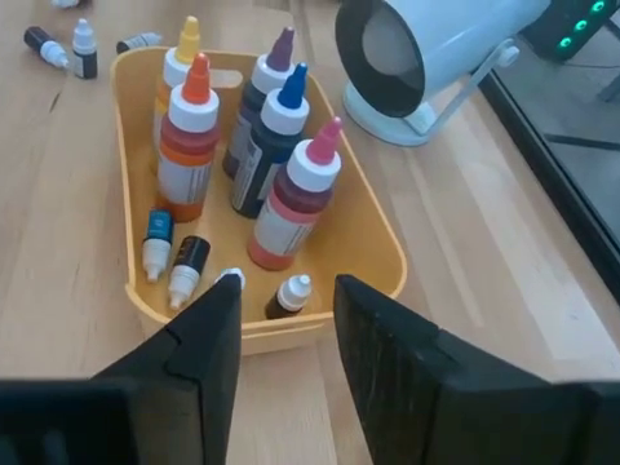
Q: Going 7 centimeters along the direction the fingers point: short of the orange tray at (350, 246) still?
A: Yes
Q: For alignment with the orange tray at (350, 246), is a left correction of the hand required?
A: No
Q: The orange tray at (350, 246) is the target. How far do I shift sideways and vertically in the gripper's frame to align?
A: 5.3 centimeters right / 4.5 centimeters down
